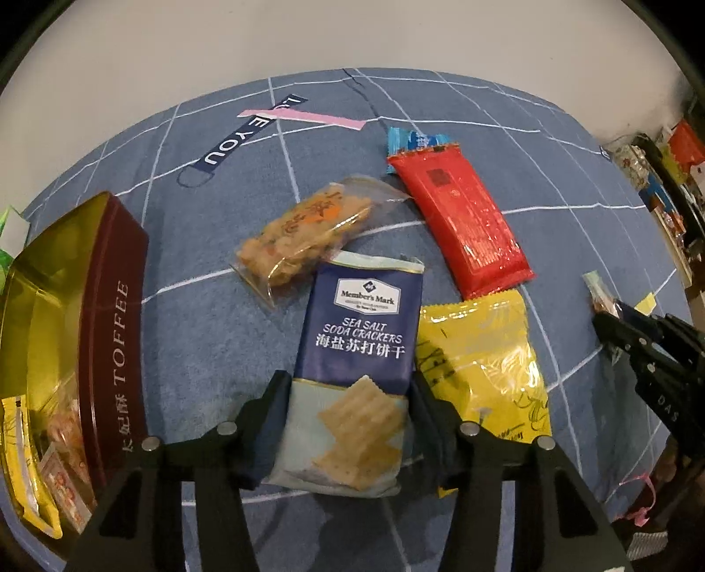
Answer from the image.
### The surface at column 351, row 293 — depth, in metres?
Roughly 0.121m

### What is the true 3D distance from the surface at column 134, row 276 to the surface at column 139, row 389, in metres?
Roughly 0.070m

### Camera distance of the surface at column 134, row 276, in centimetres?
Roughly 13.1cm

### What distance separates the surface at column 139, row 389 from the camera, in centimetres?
Roughly 11.3cm

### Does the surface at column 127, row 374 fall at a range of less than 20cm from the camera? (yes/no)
Yes

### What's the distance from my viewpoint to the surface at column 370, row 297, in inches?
Roughly 4.7in

